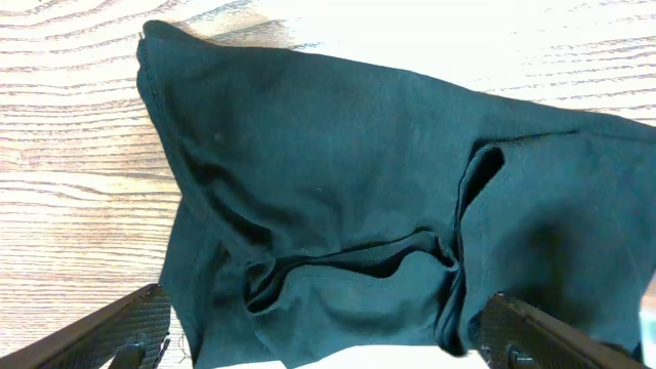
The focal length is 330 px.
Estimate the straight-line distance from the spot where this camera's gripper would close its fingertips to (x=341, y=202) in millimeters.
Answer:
106

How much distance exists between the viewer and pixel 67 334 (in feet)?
0.21

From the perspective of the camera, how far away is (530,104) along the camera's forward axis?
7.99 inches

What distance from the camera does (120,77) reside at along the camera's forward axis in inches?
7.31

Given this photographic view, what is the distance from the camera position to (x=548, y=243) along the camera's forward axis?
0.22 meters

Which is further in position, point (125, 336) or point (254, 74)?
point (254, 74)

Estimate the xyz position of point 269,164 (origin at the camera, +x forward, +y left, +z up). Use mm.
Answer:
(182, 33, 12)

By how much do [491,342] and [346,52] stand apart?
15.8cm

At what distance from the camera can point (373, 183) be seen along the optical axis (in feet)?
0.65

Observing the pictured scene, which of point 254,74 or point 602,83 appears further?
point 602,83

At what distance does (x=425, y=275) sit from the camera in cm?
22.4

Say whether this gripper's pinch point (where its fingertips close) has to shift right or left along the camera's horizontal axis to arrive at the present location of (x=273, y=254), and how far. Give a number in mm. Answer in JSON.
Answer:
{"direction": "left", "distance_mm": 33}

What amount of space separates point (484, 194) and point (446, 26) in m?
0.10

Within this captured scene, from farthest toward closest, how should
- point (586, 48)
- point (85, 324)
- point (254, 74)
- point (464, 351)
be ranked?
point (464, 351) → point (586, 48) → point (254, 74) → point (85, 324)

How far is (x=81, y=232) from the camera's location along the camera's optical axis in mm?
216

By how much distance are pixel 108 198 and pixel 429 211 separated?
0.20m

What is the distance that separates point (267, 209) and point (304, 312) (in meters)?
0.08

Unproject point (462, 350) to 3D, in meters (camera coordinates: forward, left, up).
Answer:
(0.241, -0.097, -0.120)

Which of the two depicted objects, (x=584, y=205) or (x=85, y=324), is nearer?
(x=85, y=324)

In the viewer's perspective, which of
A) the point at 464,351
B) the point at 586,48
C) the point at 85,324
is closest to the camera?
the point at 85,324

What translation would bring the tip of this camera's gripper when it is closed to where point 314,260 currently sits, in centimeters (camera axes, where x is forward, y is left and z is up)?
(11.7, 0.9, -1.4)

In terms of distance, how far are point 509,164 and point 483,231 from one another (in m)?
0.05

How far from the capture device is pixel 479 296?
220mm

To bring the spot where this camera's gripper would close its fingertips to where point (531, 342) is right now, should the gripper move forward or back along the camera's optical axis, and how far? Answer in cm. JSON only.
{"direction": "back", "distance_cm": 2.1}

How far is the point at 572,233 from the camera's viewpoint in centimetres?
21.6

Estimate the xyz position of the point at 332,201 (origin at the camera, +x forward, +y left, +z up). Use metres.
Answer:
(0.196, -0.002, -0.009)

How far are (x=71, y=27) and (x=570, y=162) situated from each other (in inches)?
11.69
